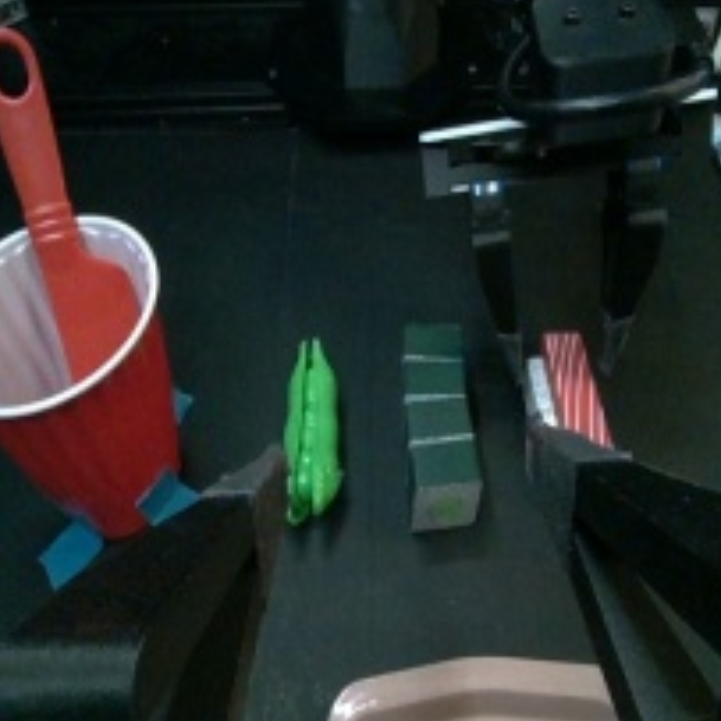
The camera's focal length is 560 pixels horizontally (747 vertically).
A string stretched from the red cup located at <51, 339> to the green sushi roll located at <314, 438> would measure 0.159 metres.
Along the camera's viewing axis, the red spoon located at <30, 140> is 0.297 metres out.
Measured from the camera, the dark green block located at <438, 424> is 0.334 metres away.
